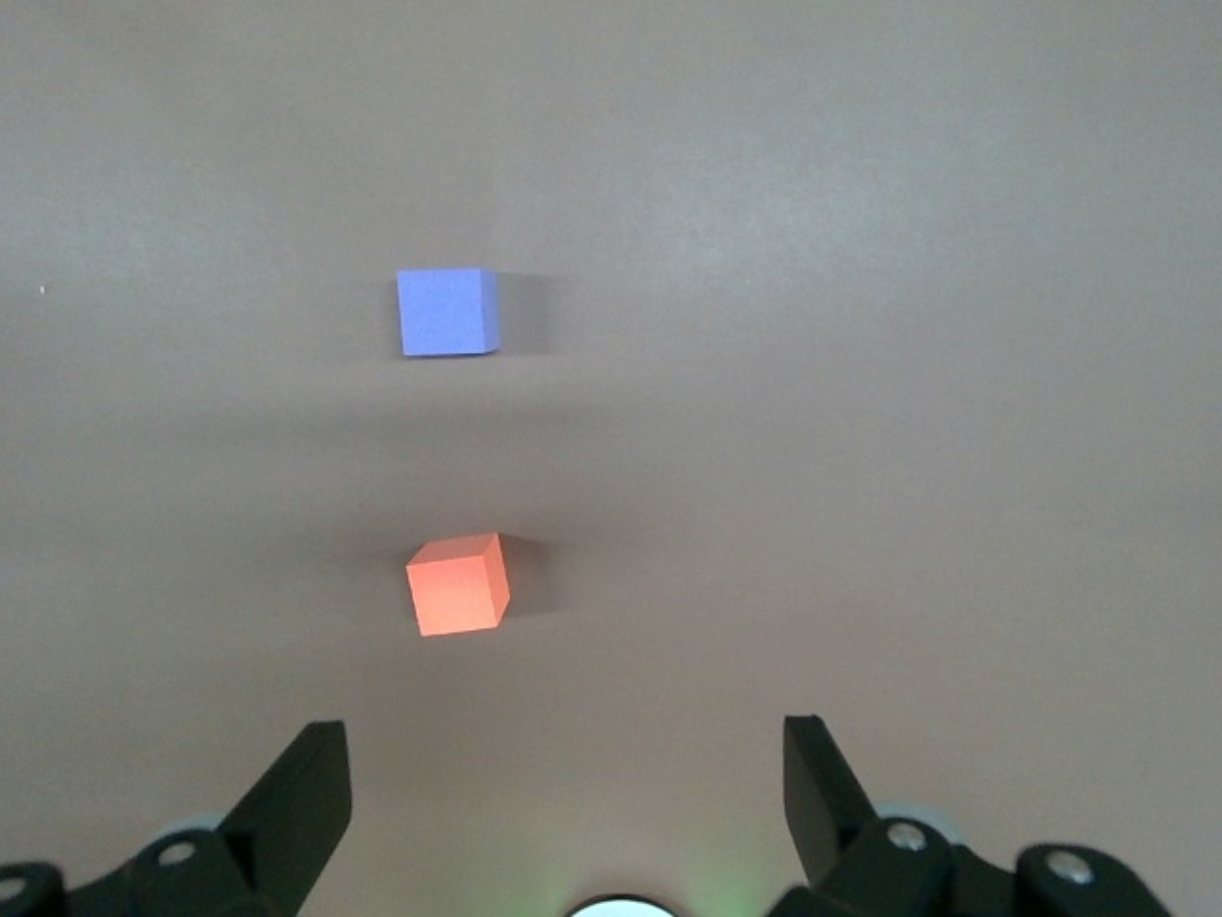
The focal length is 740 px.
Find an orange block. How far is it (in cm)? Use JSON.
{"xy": [455, 574], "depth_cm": 57.0}
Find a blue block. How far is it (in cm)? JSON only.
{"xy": [447, 306], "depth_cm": 52.3}
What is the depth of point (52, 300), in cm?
58.9
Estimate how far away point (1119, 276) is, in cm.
56.1
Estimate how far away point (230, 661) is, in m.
0.655
